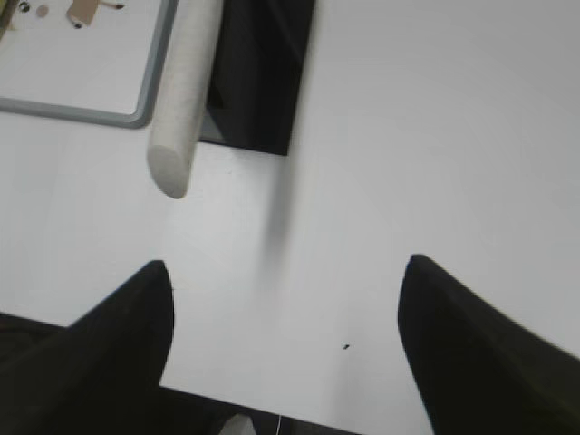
**Question:** From where the camera is, is the spot at (484, 414) the more distant one compared to the spot at (123, 51)?
**Answer:** no

